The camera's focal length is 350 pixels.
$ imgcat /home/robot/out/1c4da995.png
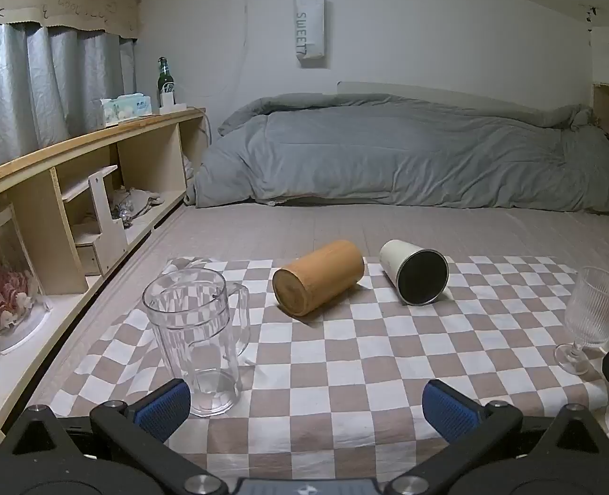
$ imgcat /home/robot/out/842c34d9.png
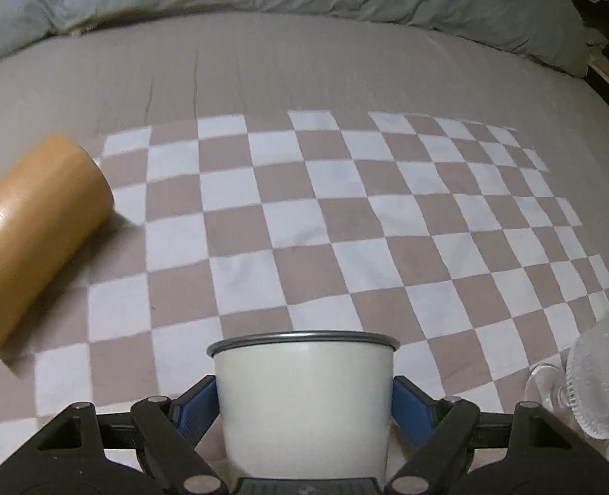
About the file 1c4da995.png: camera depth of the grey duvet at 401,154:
114.9 cm.
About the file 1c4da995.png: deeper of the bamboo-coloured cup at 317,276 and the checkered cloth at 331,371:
The bamboo-coloured cup.
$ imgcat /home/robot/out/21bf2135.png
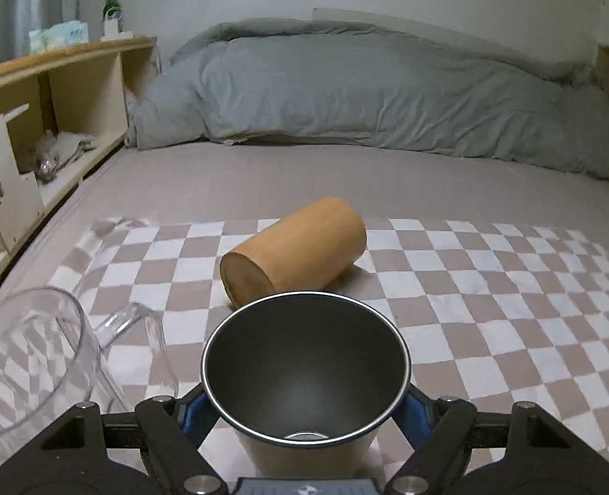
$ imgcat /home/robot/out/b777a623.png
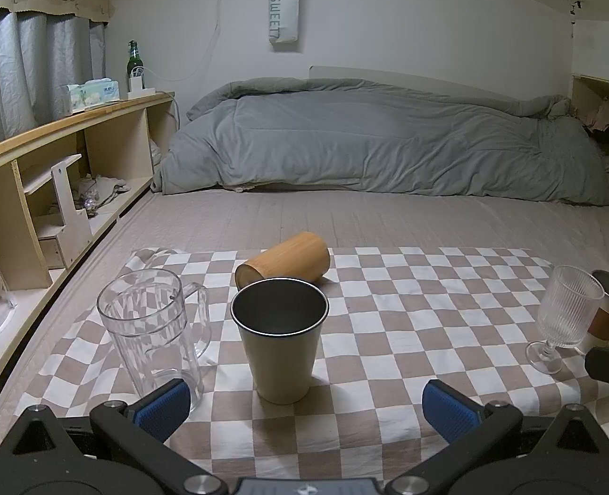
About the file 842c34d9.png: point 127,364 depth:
16.8 cm.
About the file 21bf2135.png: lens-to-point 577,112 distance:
106.0 cm.
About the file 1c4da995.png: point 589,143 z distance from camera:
122.0 cm.
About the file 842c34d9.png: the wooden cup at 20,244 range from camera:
14.1 cm.
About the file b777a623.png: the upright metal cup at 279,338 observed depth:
26.6 cm.
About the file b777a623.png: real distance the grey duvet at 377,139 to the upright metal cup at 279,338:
101.5 cm.
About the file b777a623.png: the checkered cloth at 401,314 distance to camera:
45.0 cm.
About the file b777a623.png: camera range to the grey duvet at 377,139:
114.2 cm.
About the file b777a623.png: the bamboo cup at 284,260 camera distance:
44.9 cm.
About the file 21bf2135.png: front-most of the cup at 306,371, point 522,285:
The cup at 306,371.
